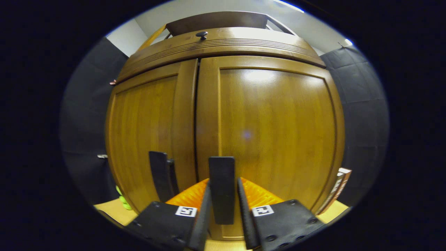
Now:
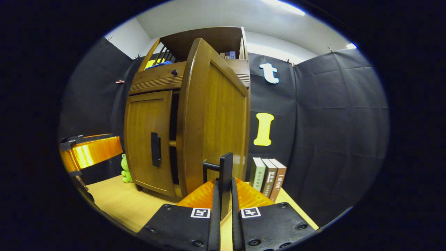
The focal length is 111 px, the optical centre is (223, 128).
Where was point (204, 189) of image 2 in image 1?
on the gripper
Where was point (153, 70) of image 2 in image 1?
[159, 44]
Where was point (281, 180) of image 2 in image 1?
[343, 185]
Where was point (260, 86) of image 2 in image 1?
hidden
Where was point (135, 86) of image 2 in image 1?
[125, 70]
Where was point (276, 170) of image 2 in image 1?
[343, 176]
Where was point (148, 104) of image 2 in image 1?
[144, 90]
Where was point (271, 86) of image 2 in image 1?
hidden
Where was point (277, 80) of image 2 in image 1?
hidden
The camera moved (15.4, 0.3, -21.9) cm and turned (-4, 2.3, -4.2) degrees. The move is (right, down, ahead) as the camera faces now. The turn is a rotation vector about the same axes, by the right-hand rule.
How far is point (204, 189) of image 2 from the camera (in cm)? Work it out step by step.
In image 1: it moves with the camera, so can't triangulate
Depth by eye ≈ 10.2 cm
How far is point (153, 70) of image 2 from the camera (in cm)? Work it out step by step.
In image 1: (159, 44)
Lens distortion: too large to triangulate
Depth by eye ≈ 37.8 cm
